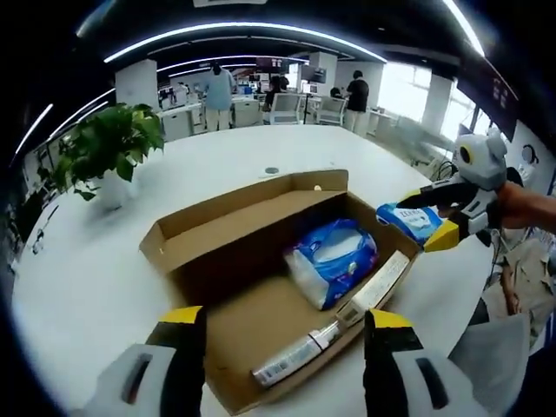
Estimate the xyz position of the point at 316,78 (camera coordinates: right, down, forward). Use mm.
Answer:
(561, -2751, 2544)

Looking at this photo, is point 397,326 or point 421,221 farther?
point 421,221

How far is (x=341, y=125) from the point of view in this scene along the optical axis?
282.4 centimetres

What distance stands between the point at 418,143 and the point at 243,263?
2.94 meters

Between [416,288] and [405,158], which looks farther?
[405,158]

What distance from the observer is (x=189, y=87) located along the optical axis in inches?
136.48

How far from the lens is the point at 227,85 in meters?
1.81

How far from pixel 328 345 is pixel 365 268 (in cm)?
11.9

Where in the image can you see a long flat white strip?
[348, 317]

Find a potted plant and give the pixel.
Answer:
(109, 148)

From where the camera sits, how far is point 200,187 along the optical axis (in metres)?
0.43

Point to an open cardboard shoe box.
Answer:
(234, 221)

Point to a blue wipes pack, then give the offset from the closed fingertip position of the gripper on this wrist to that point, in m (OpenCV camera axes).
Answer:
(415, 217), offset (0.290, -0.071, 0.210)

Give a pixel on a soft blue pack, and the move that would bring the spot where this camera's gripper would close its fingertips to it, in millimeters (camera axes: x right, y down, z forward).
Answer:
(334, 261), offset (64, -7, 101)

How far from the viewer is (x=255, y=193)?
0.36m

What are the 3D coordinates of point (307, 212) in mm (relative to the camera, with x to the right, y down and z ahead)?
(29, -19, 249)

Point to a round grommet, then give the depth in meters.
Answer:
[272, 171], 0.504 meters

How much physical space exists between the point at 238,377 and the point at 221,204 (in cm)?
28.2

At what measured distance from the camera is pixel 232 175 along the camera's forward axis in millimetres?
481

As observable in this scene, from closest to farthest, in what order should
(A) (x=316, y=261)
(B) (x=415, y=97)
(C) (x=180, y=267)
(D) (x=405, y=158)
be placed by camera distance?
(C) (x=180, y=267), (A) (x=316, y=261), (D) (x=405, y=158), (B) (x=415, y=97)

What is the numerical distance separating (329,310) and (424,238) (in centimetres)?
24.9

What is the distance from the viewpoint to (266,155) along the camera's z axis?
588 mm

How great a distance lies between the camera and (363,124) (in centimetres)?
307.9
